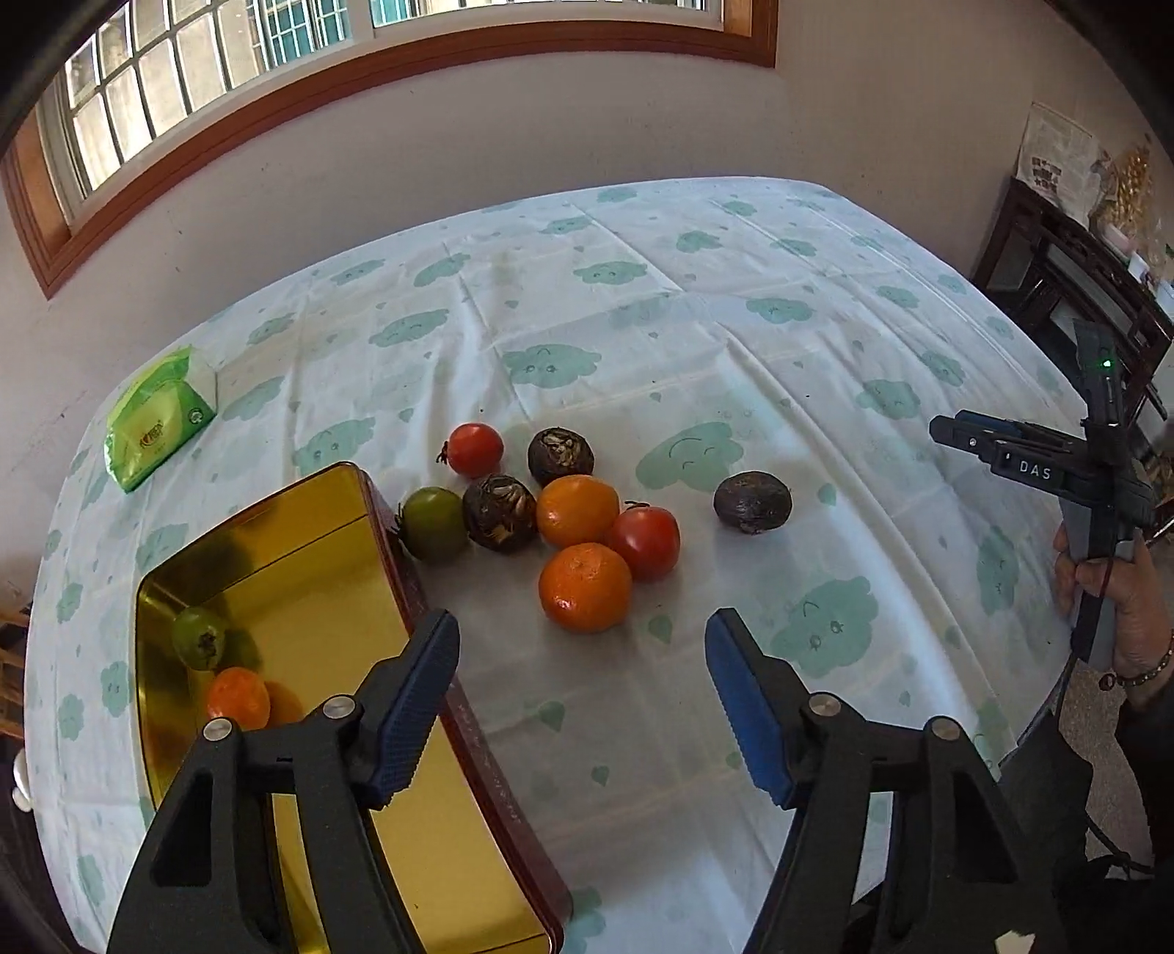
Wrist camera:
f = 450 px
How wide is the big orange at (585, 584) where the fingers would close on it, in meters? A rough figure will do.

Somewhere near 0.04 meters.

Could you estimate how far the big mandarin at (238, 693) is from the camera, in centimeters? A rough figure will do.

Somewhere near 16 centimeters.

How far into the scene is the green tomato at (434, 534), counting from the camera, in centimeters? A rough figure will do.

The depth is 21 centimeters.

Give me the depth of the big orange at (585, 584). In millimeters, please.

Its depth is about 180 millimeters.

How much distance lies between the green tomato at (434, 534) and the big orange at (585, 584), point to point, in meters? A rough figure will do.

0.08 meters

